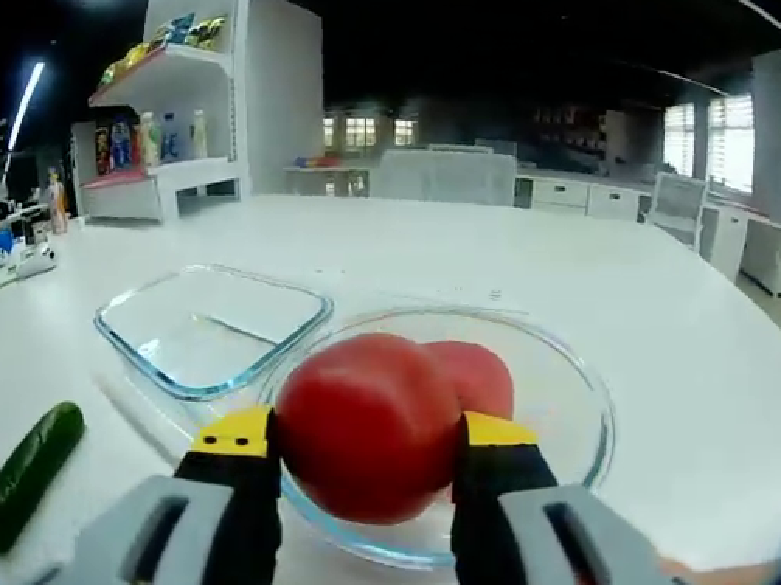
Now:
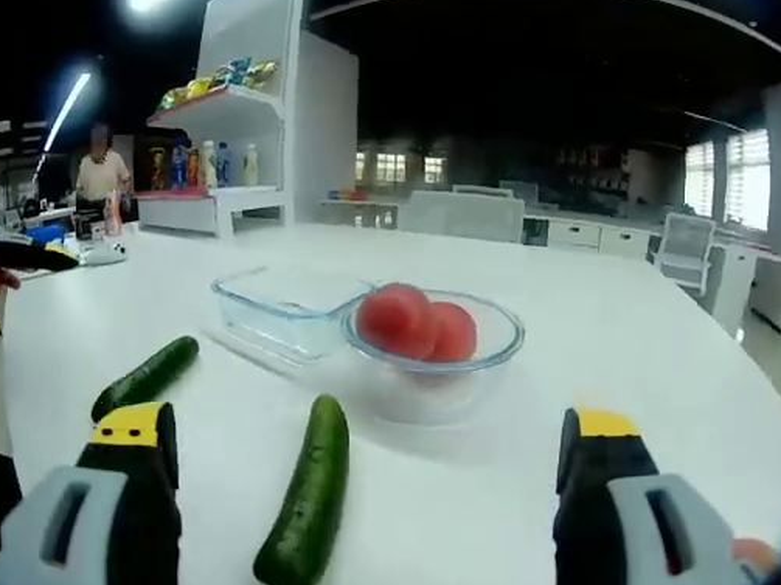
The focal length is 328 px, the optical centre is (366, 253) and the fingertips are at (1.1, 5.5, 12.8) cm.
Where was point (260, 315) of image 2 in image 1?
[144, 370]
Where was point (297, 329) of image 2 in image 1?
[181, 410]
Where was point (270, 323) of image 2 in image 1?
[152, 388]
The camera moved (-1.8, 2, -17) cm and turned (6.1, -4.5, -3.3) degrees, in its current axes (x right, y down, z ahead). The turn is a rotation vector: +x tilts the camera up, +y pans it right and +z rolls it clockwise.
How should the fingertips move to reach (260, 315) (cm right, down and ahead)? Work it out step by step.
Match in image 1: (144, 370)
Lens distortion: too large to triangulate
Depth ≈ 33.9 cm
Right of the camera ≈ -11.6 cm
Down from the camera ≈ 6.8 cm
From the fingertips = (right, down, depth) − fingertips = (-11.6, 6.8, 33.9) − (1.1, 5.5, 12.8) = (-12.7, 1.3, 21.1) cm
Would closing now pinch that exact spot? no
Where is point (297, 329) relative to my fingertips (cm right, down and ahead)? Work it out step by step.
Match in image 1: (181, 410)
Lens distortion: too large to triangulate
Depth ≈ 31.1 cm
Right of the camera ≈ -6.8 cm
Down from the camera ≈ 7.5 cm
From the fingertips = (right, down, depth) − fingertips = (-6.8, 7.5, 31.1) − (1.1, 5.5, 12.8) = (-7.9, 2.0, 18.3) cm
Would closing now pinch that exact spot? no
